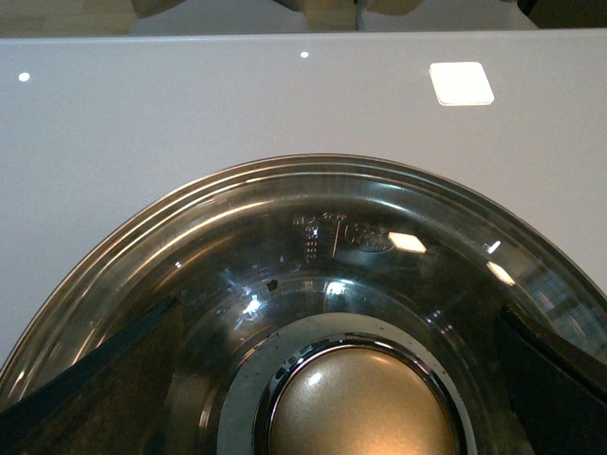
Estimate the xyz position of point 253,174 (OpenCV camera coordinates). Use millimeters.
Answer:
(-23, -28, 181)

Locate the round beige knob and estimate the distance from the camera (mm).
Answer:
(361, 412), 80 mm

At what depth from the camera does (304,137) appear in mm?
392

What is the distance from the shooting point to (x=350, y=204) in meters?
0.19

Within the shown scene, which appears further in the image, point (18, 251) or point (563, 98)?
point (563, 98)

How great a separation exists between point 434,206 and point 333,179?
0.05 m

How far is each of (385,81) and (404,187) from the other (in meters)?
0.30

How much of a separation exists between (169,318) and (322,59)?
432 millimetres

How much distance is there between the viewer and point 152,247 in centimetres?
16.5

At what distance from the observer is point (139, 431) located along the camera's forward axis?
0.271 ft

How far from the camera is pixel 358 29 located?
3.359 ft

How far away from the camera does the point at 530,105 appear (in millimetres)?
419

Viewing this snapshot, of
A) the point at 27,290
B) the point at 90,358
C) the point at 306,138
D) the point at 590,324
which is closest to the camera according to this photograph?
the point at 90,358

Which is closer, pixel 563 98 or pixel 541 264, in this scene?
pixel 541 264

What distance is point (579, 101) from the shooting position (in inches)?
16.66

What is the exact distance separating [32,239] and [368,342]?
0.35 m

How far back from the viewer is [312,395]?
83 mm

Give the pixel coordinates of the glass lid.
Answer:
(379,236)

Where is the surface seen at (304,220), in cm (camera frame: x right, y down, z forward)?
(0.1, -0.6, 18.8)
